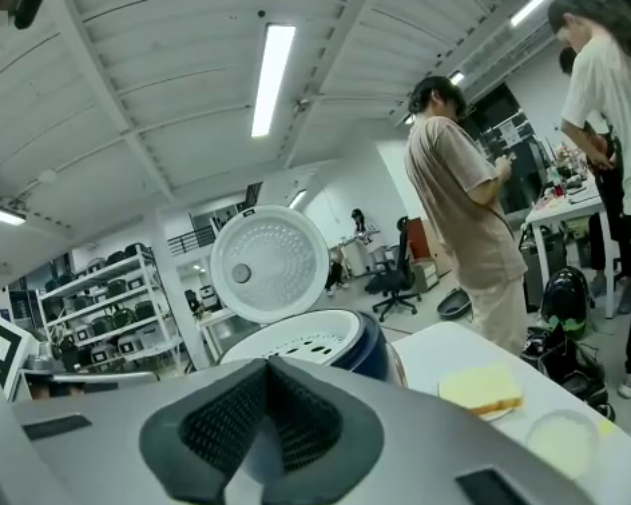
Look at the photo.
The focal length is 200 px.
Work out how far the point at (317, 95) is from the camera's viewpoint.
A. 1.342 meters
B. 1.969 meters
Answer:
B. 1.969 meters
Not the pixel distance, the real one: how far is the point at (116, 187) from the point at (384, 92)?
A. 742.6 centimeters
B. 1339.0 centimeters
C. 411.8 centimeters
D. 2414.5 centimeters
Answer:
C. 411.8 centimeters
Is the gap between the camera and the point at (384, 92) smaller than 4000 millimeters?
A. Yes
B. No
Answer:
A. Yes
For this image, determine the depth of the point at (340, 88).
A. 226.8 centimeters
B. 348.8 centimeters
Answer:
A. 226.8 centimeters
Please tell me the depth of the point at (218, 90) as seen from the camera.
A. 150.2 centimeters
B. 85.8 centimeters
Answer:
A. 150.2 centimeters
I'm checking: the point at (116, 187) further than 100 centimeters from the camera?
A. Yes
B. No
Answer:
A. Yes
